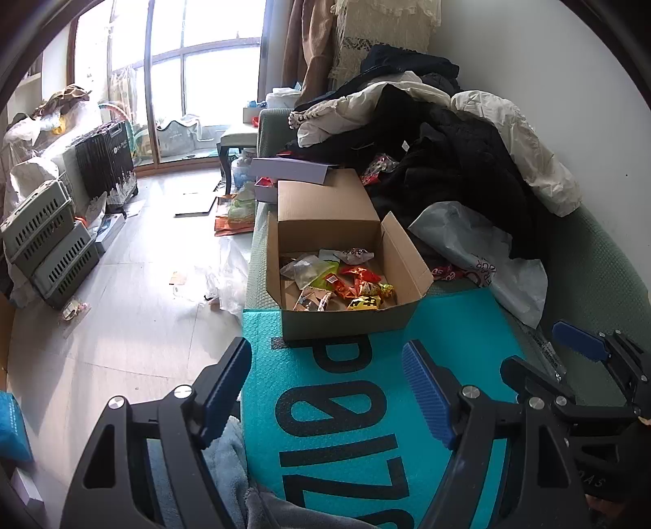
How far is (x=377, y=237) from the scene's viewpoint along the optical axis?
1.886 ft

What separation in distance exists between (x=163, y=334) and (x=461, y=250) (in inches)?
40.48

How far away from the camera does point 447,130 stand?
459mm

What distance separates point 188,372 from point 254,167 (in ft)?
2.302

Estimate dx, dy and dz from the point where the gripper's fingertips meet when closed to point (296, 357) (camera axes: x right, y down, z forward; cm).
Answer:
(-4.8, 10.1, 26.5)

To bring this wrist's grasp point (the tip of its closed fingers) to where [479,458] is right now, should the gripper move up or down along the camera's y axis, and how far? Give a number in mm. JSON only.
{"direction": "down", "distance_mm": 16}

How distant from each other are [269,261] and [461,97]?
0.662 m

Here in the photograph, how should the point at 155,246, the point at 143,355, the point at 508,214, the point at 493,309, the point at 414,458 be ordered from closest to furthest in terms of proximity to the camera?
the point at 414,458 → the point at 508,214 → the point at 493,309 → the point at 143,355 → the point at 155,246

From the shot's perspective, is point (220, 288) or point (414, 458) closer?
point (414, 458)

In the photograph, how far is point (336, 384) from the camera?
369mm

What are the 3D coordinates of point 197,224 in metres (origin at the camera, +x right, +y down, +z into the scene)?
(-0.730, -0.290, 1.280)

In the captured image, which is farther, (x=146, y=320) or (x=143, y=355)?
(x=146, y=320)

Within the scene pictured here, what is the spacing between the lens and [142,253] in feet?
3.534

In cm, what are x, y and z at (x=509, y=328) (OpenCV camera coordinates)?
(43.5, 12.7, 46.4)

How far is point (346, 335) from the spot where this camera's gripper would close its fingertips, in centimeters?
31.0

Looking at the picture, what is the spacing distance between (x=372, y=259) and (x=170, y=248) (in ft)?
3.525

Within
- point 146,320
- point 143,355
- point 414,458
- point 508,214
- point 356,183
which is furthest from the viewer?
point 146,320

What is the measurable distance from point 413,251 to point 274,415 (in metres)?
0.367

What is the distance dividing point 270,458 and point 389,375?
0.233 meters

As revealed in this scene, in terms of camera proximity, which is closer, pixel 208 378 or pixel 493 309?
pixel 208 378

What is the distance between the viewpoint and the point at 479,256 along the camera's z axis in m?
0.540

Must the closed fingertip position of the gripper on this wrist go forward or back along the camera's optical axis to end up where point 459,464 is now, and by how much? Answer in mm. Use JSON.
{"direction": "back", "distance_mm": 85}

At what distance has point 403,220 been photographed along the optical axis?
0.580 meters

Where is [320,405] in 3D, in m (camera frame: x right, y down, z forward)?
(-0.006, 0.197, 0.342)

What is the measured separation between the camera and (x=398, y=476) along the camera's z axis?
26.4cm

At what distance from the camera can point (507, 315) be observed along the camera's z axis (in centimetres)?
51.0

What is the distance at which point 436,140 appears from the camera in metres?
0.474
